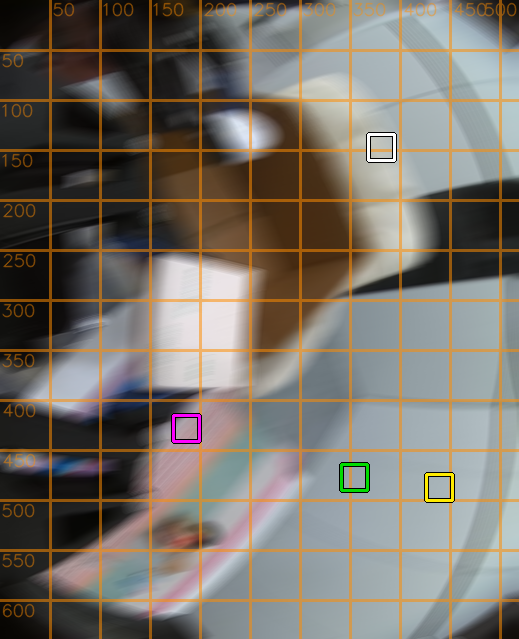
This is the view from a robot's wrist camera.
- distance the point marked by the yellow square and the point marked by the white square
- Approximately 1292 mm
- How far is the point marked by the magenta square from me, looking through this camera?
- Approximately 333 mm
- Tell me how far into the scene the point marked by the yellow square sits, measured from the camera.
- Approximately 709 mm
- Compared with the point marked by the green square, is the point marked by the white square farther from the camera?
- No
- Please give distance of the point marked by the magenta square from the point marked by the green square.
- Approximately 1101 mm
